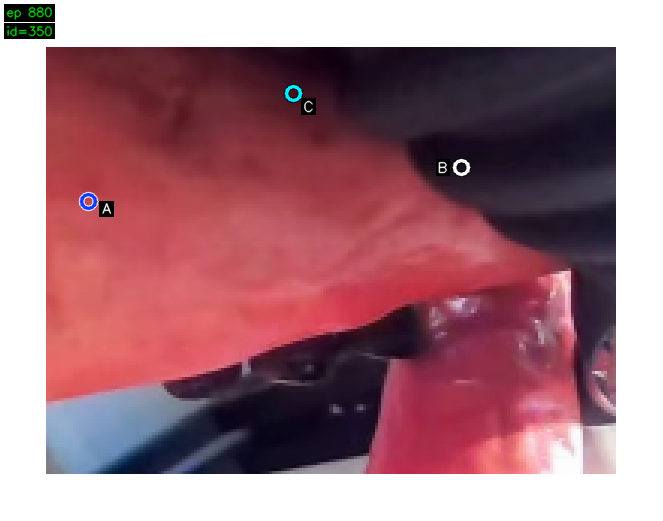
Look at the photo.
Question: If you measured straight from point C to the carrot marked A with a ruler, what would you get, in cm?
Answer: 3.8cm

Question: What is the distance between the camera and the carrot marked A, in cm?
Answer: 8.3cm

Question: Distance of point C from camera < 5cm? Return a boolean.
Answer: false

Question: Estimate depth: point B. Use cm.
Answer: 7.7cm

